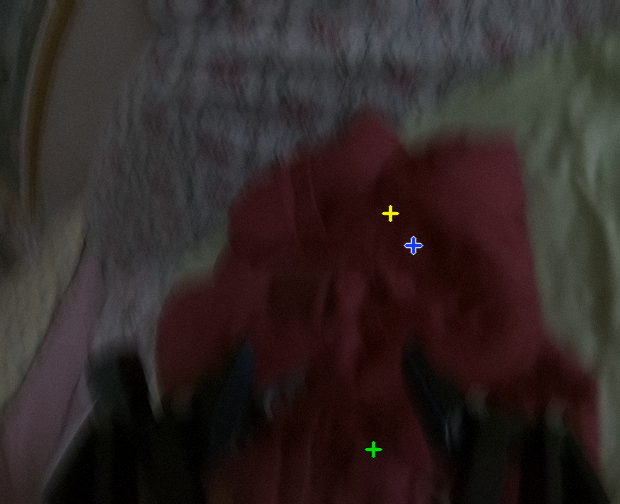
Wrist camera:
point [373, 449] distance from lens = 15.4 cm
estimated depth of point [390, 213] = 20.0 cm
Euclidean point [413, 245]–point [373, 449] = 14.0 cm
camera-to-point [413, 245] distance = 18.6 cm
